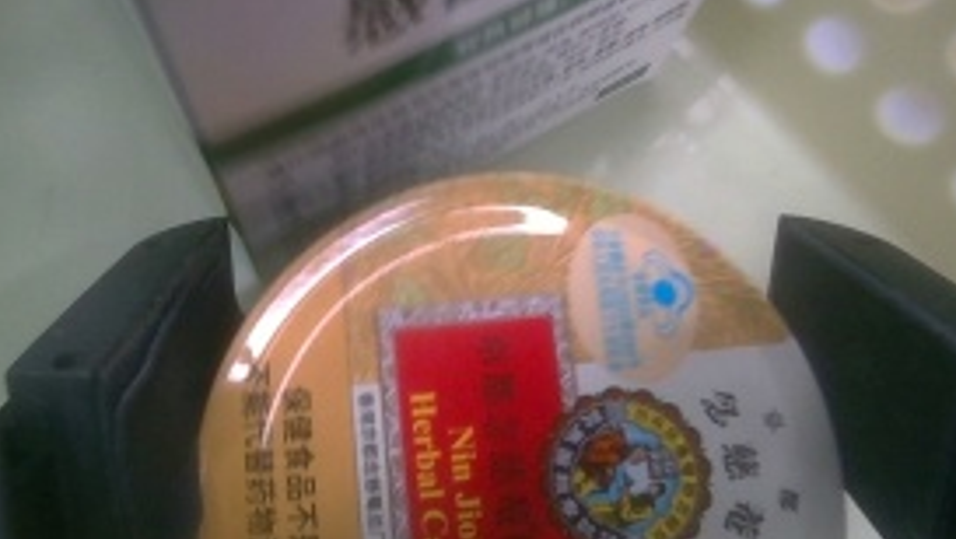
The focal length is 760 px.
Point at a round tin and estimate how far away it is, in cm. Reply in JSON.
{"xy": [516, 442], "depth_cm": 7.2}
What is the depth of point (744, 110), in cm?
13.3
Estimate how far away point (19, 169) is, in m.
0.118
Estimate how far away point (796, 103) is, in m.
0.129
